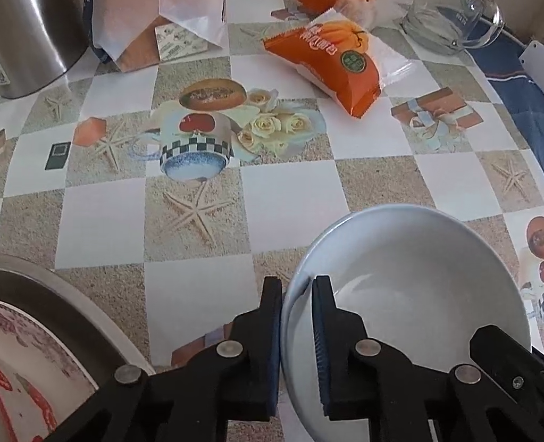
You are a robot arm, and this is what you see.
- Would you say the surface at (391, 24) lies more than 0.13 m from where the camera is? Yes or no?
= yes
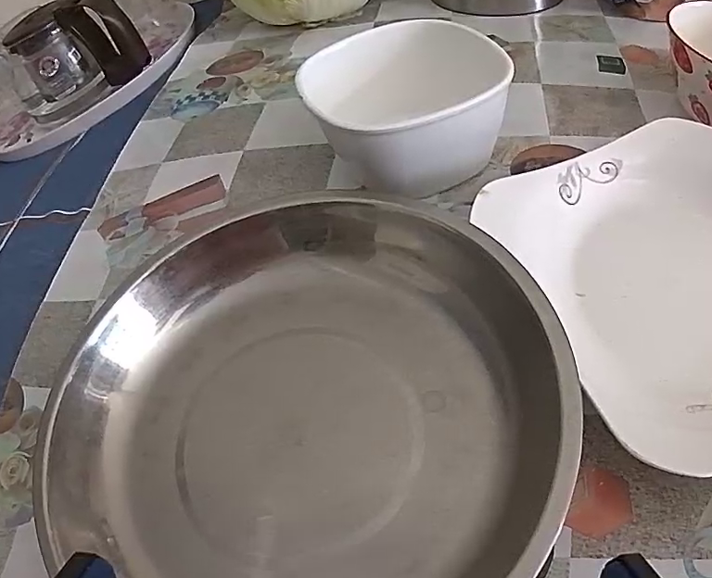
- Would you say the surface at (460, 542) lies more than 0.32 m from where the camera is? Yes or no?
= no
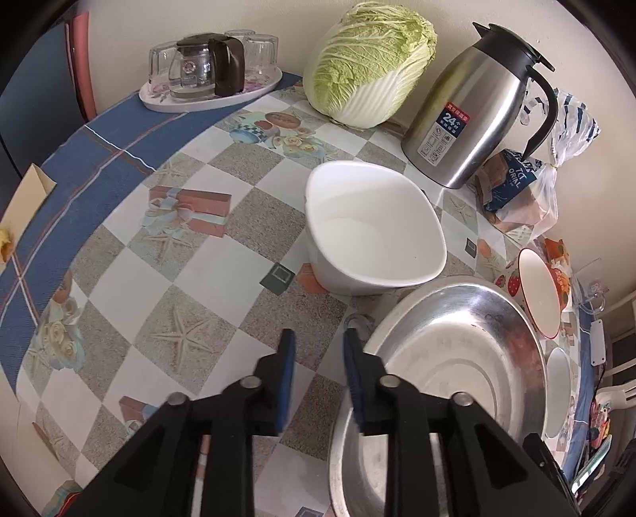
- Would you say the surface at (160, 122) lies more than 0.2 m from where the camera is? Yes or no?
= yes
